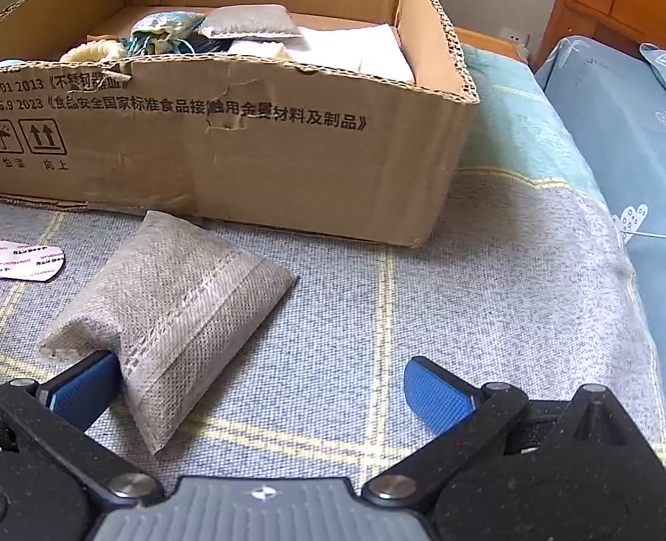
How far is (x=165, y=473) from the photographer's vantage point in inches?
4.86

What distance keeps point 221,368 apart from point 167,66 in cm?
10.3

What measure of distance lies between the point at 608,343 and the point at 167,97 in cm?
20.7

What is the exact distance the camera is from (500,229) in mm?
209

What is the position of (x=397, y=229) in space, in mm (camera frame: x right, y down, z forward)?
(26, -16, 177)

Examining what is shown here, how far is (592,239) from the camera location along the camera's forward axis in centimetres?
21.1

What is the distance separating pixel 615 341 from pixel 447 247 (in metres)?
0.094

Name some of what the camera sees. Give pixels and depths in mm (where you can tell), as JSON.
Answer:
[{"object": "brown corrugated cardboard box", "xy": [190, 146], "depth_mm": 149}, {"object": "small pink-and-white printed foil packet", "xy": [3, 259], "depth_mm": 159}, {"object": "grey-and-teal checked blanket", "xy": [486, 276], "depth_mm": 192}, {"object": "cream ring", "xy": [89, 54]}, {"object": "grey woven fabric pouch", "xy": [172, 311], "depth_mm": 139}, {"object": "blue floral bedsheet", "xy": [664, 181]}]

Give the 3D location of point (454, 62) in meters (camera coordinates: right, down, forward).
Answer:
(0.049, -0.078, 0.152)

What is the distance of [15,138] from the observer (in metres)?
0.145

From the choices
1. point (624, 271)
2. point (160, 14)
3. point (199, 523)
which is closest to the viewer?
point (199, 523)

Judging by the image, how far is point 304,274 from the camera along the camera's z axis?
0.180 meters

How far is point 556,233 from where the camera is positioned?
0.211 metres

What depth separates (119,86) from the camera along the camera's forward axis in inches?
5.05

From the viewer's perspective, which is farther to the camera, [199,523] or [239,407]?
[239,407]

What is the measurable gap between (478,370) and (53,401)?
0.145 meters

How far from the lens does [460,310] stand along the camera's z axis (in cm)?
18.0
